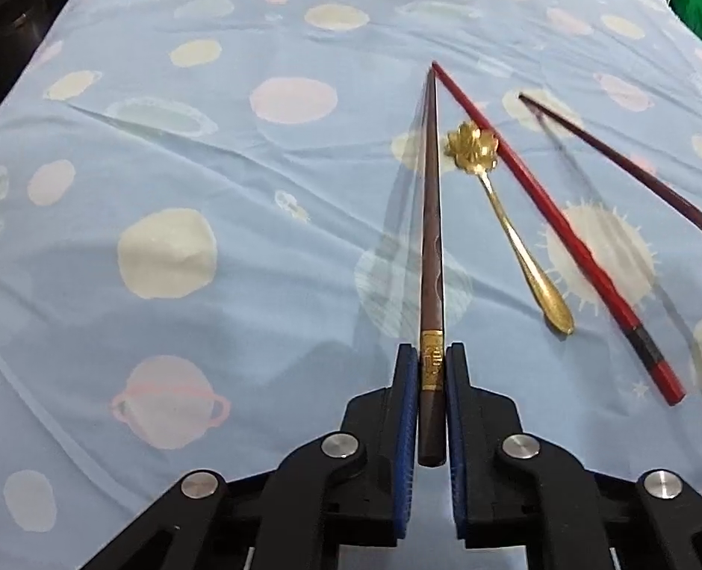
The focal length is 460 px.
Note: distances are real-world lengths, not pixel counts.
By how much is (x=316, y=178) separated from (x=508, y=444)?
0.528 ft

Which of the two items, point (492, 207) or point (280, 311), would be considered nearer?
point (280, 311)

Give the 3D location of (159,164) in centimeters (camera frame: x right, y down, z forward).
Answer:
(-9.6, -5.6, 20.7)

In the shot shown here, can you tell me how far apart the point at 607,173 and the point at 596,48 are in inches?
6.74

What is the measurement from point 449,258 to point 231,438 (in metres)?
0.113

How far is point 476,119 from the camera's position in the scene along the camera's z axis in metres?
0.239

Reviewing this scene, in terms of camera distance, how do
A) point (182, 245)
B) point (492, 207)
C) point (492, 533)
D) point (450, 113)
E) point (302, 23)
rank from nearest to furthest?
point (492, 533), point (182, 245), point (492, 207), point (450, 113), point (302, 23)

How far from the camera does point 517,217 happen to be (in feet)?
0.670

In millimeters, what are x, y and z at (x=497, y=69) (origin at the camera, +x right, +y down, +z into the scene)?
(95, -144, 271)

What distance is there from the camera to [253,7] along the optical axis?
0.972ft

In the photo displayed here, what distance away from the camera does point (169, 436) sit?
0.476ft

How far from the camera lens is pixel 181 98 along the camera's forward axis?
234 mm

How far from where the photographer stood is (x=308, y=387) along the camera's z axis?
158 mm

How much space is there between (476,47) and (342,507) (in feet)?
1.017

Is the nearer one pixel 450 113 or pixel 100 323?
pixel 100 323

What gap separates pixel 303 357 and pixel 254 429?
0.104 ft

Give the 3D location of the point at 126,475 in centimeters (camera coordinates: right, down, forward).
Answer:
(-7.9, 6.6, 13.6)

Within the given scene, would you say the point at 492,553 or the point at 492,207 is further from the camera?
the point at 492,207

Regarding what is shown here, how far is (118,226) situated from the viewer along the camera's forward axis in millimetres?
187

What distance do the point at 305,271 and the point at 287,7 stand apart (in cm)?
23.3

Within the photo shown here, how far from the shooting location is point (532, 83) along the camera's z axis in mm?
266

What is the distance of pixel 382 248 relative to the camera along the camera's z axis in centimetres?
19.1

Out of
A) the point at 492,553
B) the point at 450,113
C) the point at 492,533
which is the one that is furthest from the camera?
the point at 450,113
